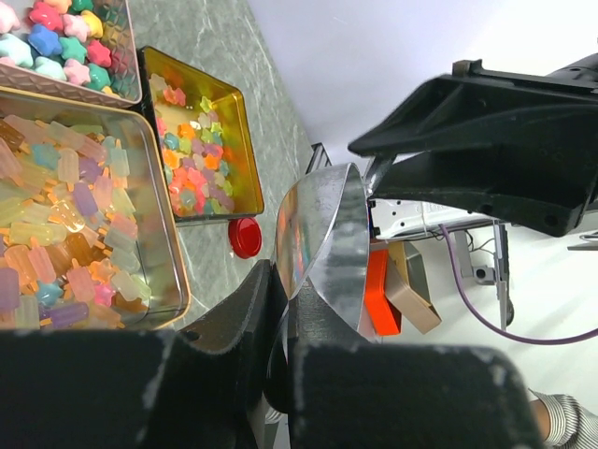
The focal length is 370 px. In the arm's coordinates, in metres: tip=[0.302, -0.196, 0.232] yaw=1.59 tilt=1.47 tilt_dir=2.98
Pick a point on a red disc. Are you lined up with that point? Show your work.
Red disc: at (244, 231)
Going straight down, the gripper lands at: (16, 321)
Offset right in the picture ≈ 0.238 m
Offset up in the picture ≈ 0.177 m
Picture right, in the arm's axes = (cos(yaw), sin(yaw)) = (cos(1.59), sin(1.59)) = (-0.019, 1.000)
Picture up, in the arm's axes = (-sin(yaw), cos(yaw)) = (-1.000, -0.019)
Move = offset right * picture right + offset up * picture up = 0.238 * (-0.019, 1.000) + 0.177 * (-1.000, -0.019) = (-0.182, 0.235) m
New position = tip + move = (0.302, -0.196) + (-0.182, 0.235) = (0.120, 0.039) m
Length of the move = sqrt((-0.182)^2 + 0.235^2) = 0.297 m
Lined up (within 0.02 m)? 0.297 >= 0.02, so no
